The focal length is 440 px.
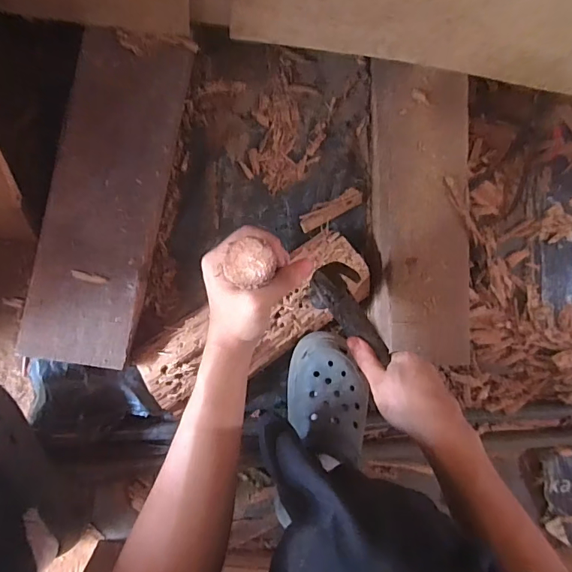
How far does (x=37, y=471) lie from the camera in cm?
48.6

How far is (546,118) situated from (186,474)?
735 mm

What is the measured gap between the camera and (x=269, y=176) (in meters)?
0.60

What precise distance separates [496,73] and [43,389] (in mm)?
732

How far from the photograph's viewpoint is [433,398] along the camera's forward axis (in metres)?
0.39

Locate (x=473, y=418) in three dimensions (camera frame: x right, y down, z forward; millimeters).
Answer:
(268, 190, 630)

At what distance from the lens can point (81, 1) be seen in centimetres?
46.2

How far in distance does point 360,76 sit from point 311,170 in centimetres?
15.4

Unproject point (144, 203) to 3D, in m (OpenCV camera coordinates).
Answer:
(-0.164, -0.096, 0.509)

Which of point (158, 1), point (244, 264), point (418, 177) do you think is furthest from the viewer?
point (418, 177)

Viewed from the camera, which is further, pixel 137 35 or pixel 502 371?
pixel 502 371

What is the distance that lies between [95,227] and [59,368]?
0.20 m

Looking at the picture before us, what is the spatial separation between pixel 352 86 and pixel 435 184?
0.605 ft

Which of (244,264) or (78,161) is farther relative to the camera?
(78,161)

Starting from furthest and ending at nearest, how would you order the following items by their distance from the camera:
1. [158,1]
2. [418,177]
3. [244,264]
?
[418,177] → [158,1] → [244,264]

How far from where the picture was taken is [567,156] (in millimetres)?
717

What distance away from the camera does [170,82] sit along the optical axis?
0.51 metres

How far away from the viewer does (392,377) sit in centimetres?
41.3

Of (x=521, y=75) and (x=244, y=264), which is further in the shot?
(x=521, y=75)

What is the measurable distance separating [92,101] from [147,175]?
0.10 m

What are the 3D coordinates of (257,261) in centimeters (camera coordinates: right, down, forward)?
(-2.1, -1.8, 33.0)

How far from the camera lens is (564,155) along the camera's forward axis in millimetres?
716

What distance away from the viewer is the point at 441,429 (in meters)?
0.37
